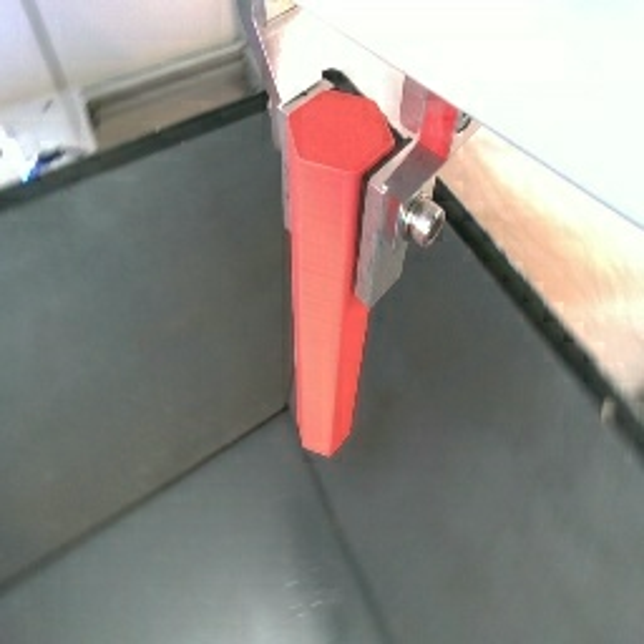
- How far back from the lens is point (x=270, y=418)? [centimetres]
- 39.8 cm
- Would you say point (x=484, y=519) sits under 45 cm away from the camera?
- yes
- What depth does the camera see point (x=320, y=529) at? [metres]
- 0.352 m
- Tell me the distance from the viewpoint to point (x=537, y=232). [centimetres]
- 40.6 cm
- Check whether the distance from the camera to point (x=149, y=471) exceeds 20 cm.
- yes
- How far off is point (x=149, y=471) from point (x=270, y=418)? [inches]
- 4.6 in
